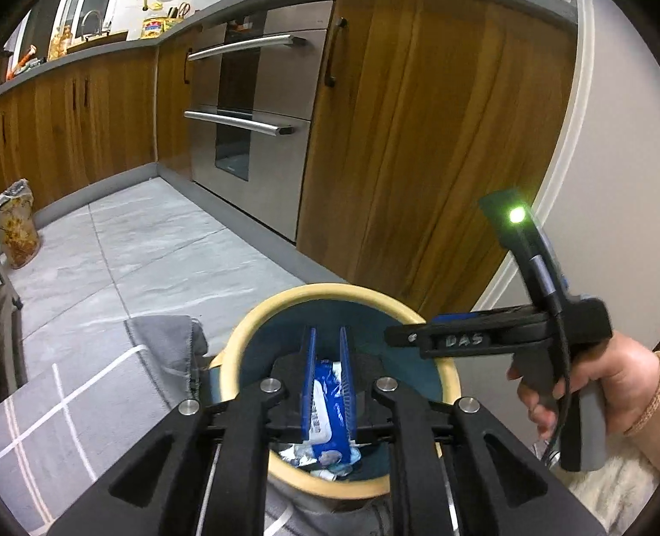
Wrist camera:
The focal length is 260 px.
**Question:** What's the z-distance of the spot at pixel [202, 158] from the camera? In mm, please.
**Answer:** 809 millimetres

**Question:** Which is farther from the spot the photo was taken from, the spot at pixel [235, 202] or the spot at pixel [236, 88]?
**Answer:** The spot at pixel [235, 202]

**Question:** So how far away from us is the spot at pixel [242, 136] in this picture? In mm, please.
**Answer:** 635 millimetres

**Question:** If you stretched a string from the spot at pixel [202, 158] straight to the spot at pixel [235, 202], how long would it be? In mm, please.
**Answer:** 245 millimetres

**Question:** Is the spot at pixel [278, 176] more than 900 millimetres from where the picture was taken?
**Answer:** No

